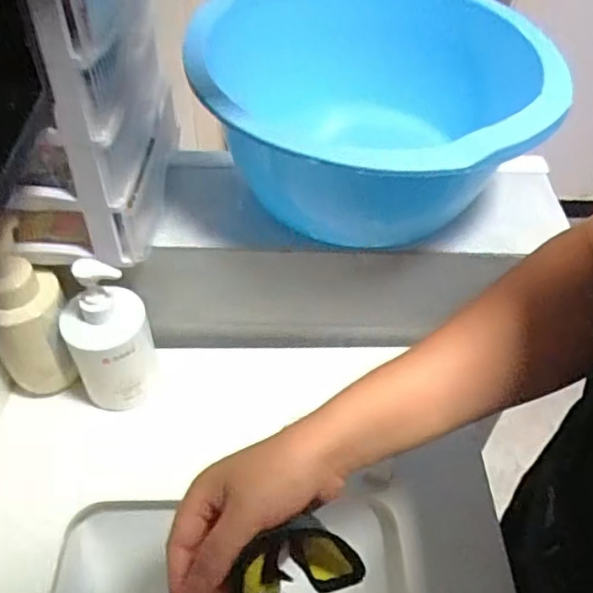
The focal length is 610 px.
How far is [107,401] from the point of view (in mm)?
618

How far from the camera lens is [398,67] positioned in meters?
0.761

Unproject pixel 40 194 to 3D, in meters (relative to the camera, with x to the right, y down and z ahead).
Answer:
(-0.218, -0.087, 0.520)

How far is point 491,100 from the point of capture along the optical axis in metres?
0.822

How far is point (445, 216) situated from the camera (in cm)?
57.9

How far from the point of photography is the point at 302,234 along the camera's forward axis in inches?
23.55

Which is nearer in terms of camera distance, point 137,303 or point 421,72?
point 137,303

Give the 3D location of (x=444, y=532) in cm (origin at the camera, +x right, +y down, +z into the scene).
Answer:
(13.2, 21.1, 54.5)

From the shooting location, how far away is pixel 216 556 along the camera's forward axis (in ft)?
1.236

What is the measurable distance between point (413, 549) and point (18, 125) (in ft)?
1.578

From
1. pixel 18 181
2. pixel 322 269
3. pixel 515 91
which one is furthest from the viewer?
pixel 515 91

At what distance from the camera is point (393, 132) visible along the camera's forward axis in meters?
0.777

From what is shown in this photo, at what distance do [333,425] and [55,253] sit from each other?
33.1 centimetres

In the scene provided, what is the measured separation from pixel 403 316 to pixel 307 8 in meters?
0.358

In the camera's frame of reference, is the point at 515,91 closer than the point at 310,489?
No

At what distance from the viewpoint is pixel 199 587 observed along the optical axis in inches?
14.90

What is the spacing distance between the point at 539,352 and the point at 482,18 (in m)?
0.525

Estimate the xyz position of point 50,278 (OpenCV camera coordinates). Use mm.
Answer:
(-233, -17, 578)

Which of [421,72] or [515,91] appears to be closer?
[421,72]

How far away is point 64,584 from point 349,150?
572 mm

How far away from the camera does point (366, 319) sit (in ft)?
2.212

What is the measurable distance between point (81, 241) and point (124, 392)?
0.516 ft

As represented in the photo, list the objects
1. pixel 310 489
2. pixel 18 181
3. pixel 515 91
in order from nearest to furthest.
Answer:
1. pixel 310 489
2. pixel 18 181
3. pixel 515 91
